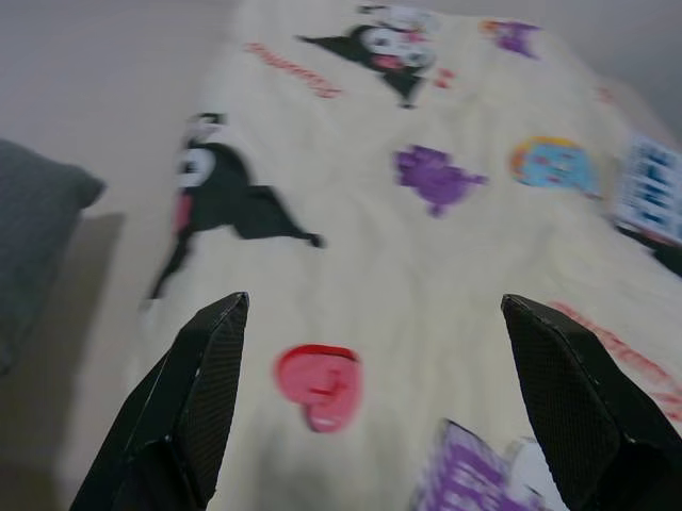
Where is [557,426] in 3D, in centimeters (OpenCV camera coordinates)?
(4.2, 3.4, 8.5)

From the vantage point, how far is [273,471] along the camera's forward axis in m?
0.310

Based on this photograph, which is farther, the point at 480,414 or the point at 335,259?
the point at 335,259

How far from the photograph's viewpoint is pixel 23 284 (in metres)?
0.316

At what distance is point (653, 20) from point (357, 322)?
93.6 cm

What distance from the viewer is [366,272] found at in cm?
43.5

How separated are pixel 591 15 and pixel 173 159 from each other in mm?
870

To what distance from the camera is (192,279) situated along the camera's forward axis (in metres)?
0.379

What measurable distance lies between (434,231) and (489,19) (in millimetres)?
558

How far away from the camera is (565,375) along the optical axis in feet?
0.270

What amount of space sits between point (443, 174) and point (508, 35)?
1.367ft

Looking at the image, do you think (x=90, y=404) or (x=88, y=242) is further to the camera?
(x=88, y=242)

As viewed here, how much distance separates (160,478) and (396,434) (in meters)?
0.300

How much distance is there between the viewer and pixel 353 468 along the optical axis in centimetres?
31.9

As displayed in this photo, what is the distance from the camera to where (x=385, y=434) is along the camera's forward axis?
0.337m

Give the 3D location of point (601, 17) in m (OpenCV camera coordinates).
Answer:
(0.522, -0.468, 0.875)

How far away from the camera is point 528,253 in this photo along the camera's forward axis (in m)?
0.488

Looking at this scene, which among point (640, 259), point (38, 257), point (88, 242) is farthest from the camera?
point (640, 259)

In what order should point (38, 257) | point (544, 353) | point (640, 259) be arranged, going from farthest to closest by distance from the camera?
1. point (640, 259)
2. point (38, 257)
3. point (544, 353)

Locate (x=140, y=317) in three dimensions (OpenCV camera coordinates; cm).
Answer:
(-17.3, 5.8, 37.3)

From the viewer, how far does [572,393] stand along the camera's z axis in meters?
0.079

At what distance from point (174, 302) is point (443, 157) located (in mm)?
386

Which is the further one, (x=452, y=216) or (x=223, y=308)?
(x=452, y=216)
